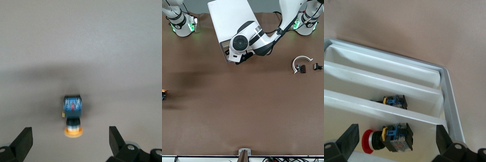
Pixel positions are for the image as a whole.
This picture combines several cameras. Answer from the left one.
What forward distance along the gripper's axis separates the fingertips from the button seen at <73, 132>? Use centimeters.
9.0 centimeters or so.
